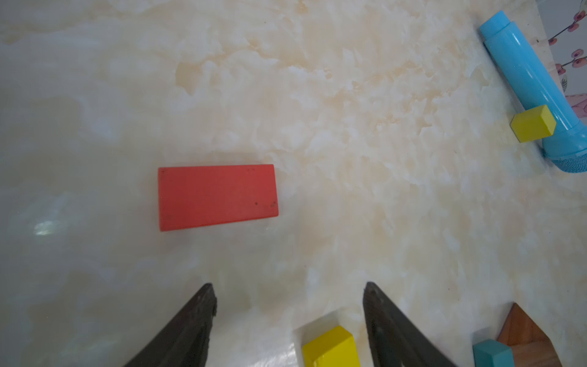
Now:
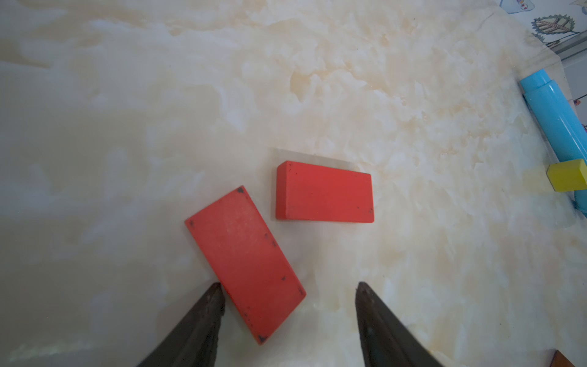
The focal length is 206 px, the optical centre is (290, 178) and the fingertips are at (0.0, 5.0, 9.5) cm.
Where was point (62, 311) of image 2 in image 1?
out of view
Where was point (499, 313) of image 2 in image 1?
[448, 279]
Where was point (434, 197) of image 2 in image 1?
[368, 173]
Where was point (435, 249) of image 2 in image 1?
[370, 227]
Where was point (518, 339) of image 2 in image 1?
[469, 300]
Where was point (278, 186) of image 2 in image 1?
[159, 195]
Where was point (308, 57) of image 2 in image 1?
[199, 42]
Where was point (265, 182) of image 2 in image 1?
[149, 191]
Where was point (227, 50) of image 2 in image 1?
[86, 49]
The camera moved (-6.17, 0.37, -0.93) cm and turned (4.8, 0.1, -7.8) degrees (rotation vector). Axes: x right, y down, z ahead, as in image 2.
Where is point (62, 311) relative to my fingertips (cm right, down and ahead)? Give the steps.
Match in image 1: out of view, so can't triangulate
Depth by eye ≈ 7.6 cm
Right of the camera ≈ -8.4 cm
Down from the camera ≈ 4.6 cm
Offset = (right, down, depth) - fingertips = (-8.4, 4.6, 7.6) - (0.0, 5.0, 9.5) = (-8.4, -0.4, -1.9) cm
Between the fingers? no
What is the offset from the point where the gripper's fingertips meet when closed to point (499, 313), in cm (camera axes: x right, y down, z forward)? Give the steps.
Match in image 1: (448, 279)
Lens distortion: small
Without the rotation = (448, 279) rotated by (-4.8, -0.1, 7.8) degrees = (438, 323)
Shift in x = 438 - 499 = -61 px
Pixels from centre = 438 - 290 = 148 px
Depth = (focal length · move right - pixels from centre · move ahead) / shift = (206 · (-6.17) - 148 · (-0.93)) / (-61) = (-1271.02 - (-137.64)) / (-61) = -1133.38 / (-61) = 18.6 cm
Right of the camera ≈ 18.9 cm
Down from the camera ≈ 11.5 cm
Offset = (right, down, depth) - fingertips = (18.9, 11.5, 18.6) - (0.0, 5.0, 9.5) = (18.9, 6.5, 9.1) cm
Between the fingers? no
